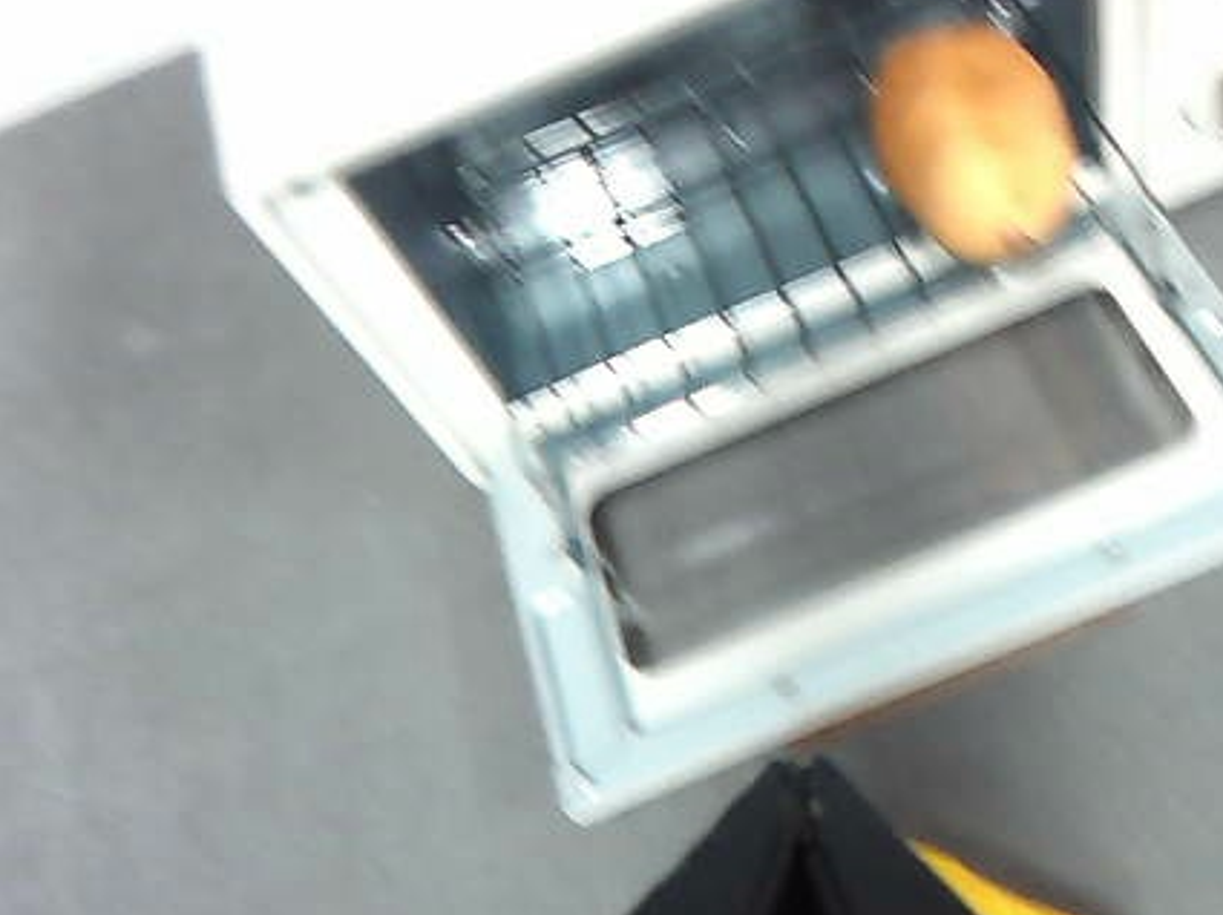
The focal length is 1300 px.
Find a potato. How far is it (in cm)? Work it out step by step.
Position in the image: (971, 125)
Opposite edges: (936, 27), (1011, 254)
Apparent size = √((1011 − 936)² + (254 − 27)²) = 239 px
True size ≈ 8.3 cm
Depth = focal length × true size ÷ apparent size = 1300 × 8.3 ÷ 239 = 45.1 cm
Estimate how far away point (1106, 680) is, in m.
0.476
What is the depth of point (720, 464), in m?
0.559
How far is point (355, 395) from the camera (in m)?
0.628
